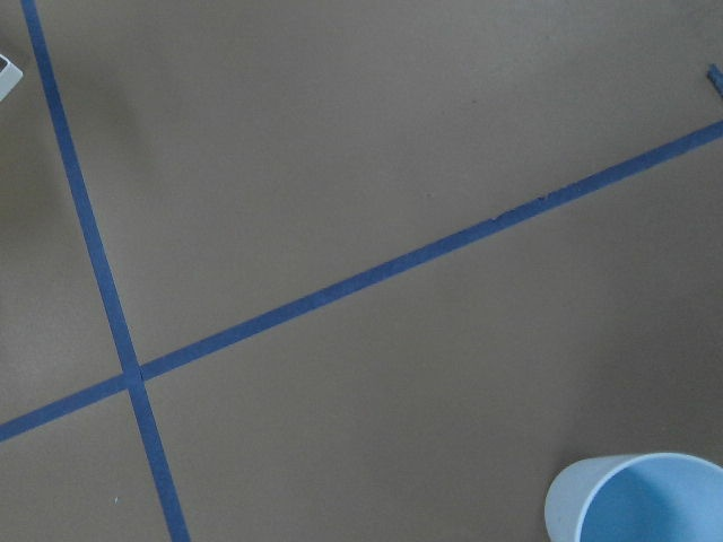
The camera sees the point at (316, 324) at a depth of 12.2 inches.
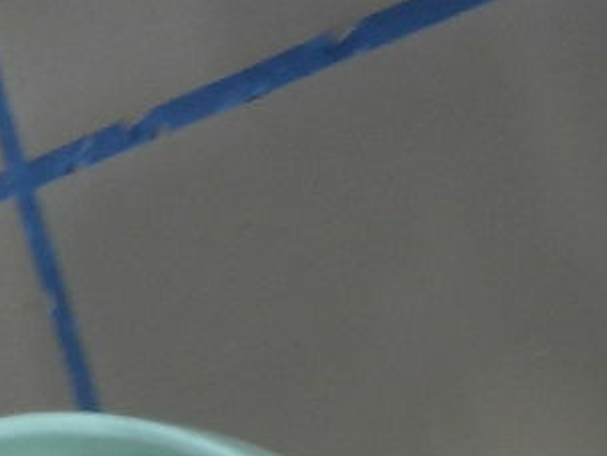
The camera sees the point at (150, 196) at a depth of 12.8 inches.
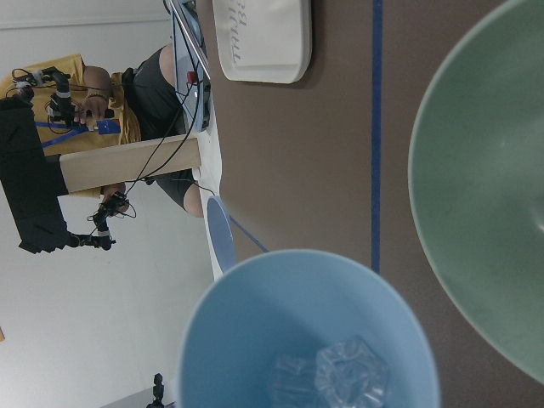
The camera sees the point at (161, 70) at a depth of 51.2 inches.
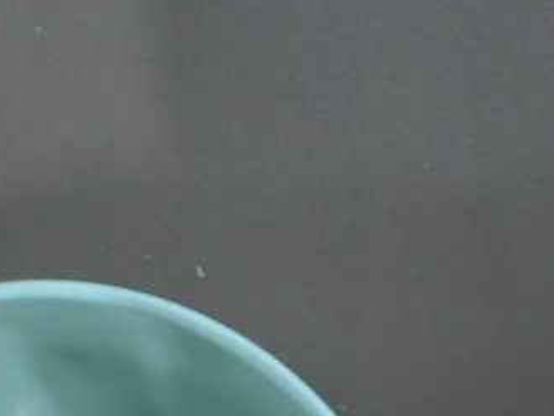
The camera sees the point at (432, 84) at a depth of 7.3 inches.
